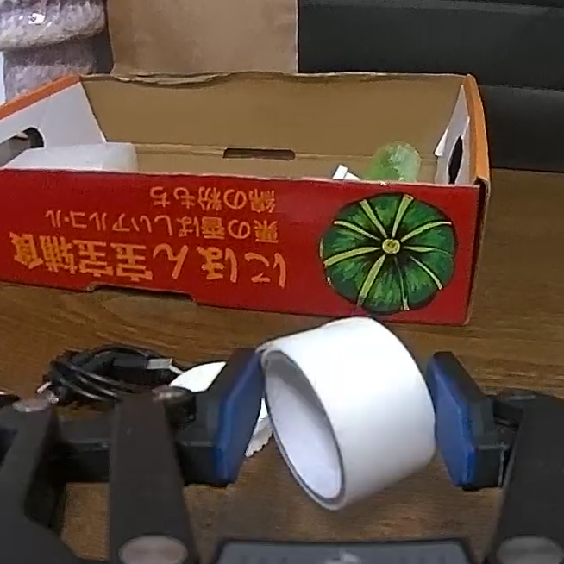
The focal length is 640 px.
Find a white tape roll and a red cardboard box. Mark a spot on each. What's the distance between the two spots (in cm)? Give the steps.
White tape roll: pixel (350, 406), depth ≈ 12.6 cm
Red cardboard box: pixel (235, 211), depth ≈ 27.9 cm
Gap in the image plane ≈ 6.3 cm
Depth gap = 27.9 − 12.6 = 15.3 cm
Total distance = √(gap in the image plane² + depth gap²) = √(6.3² + 15.3²) = 16.5 cm
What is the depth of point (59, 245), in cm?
30.4
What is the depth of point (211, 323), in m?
0.29
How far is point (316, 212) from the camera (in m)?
0.27
